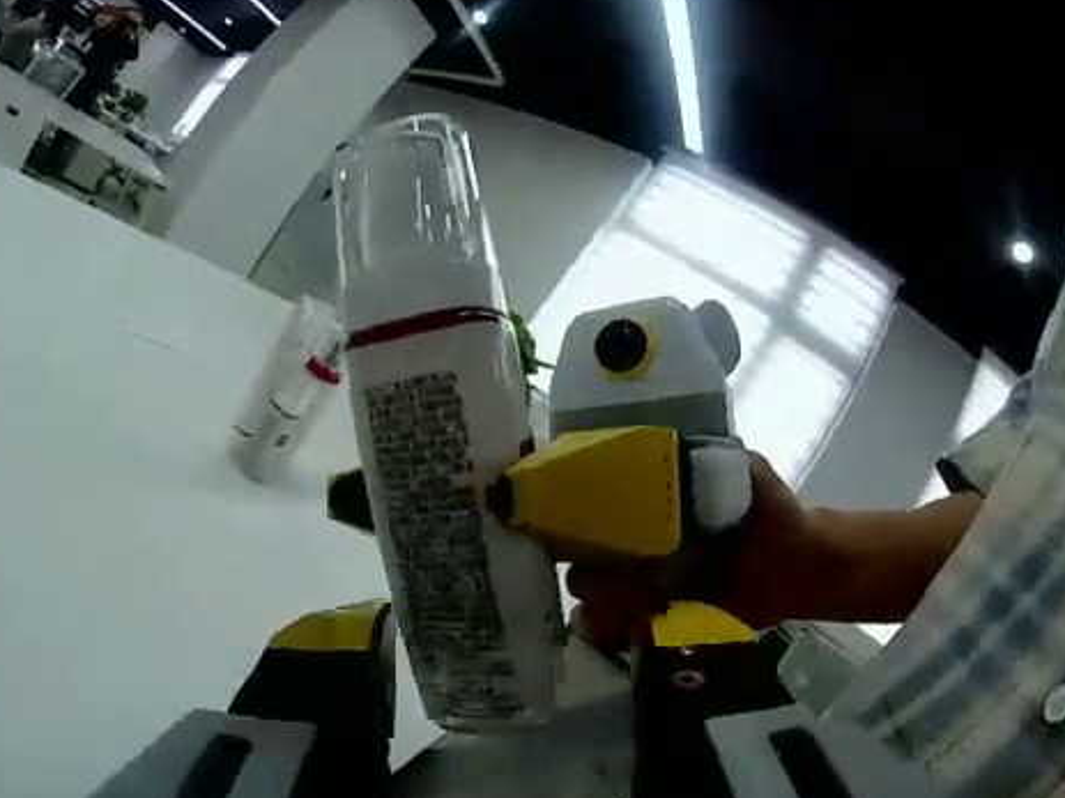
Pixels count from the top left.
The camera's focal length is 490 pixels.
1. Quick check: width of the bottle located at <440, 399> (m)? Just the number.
0.030
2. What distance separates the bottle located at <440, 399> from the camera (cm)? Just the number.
8.0
